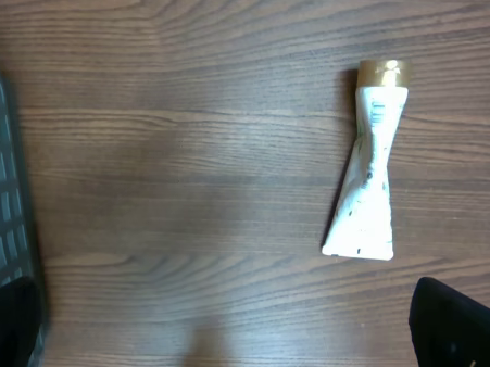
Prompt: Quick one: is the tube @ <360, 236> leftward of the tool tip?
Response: No.

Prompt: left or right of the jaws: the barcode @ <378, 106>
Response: Right.

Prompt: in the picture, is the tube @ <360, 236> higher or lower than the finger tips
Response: Higher.

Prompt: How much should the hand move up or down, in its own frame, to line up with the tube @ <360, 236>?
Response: Down by 15.3 centimeters.

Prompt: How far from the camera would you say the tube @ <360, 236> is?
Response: Approx. 37.4 centimeters.

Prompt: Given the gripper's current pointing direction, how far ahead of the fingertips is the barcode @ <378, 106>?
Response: Approx. 25.6 centimeters.

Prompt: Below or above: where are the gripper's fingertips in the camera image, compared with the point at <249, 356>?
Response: Above.

